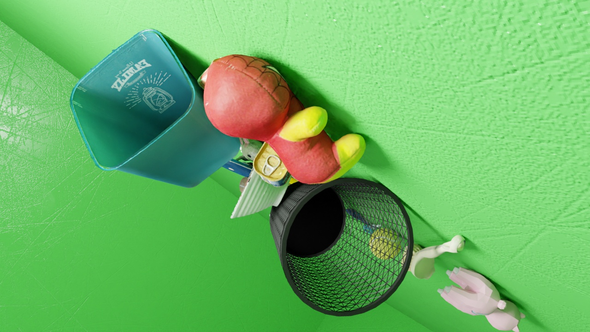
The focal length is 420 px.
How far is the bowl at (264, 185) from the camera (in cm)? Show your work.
Edges: (269, 144), (231, 218)
Physical size across the line of sight ≈ 15.1 cm
Apparent size = √((269 - 231)² + (218 - 144)²) = 83 px
Distance from the camera = focal length · physical size / apparent size = 420 · 15.1 / 83 = 76.4 cm
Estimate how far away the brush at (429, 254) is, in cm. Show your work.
Edges: (415, 276), (462, 235)
Physical size across the line of sight ≈ 11.2 cm
Apparent size = √((462 - 415)² + (276 - 235)²) = 62 px
Distance from the camera = focal length · physical size / apparent size = 420 · 11.2 / 62 = 75.9 cm
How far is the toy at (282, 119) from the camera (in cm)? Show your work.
Edges: (207, 68), (342, 174)
Physical size across the line of sight ≈ 22.1 cm
Apparent size = √((342 - 207)² + (174 - 68)²) = 172 px
Distance from the camera = focal length · physical size / apparent size = 420 · 22.1 / 172 = 54.0 cm
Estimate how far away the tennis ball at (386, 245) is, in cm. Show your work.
Edges: (368, 244), (400, 244)
Physical size across the line of sight ≈ 6.6 cm
Apparent size = 400 - 368 = 32 px
Distance from the camera = focal length · physical size / apparent size = 420 · 6.6 / 32 = 86.6 cm
